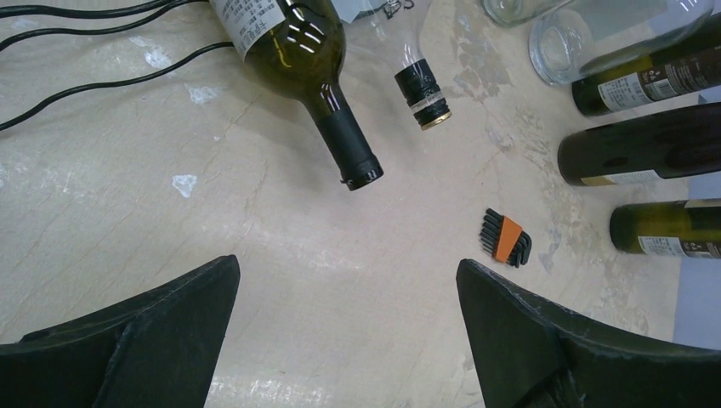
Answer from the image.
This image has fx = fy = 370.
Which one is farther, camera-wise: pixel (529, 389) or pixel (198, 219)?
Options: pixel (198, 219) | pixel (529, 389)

pixel (198, 219)

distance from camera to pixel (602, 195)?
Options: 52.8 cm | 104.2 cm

52.8 cm

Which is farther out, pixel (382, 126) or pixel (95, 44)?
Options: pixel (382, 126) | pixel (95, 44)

pixel (382, 126)

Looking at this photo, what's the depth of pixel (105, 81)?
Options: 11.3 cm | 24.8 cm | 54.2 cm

24.8 cm

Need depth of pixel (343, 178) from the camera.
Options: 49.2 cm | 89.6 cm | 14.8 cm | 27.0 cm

27.0 cm

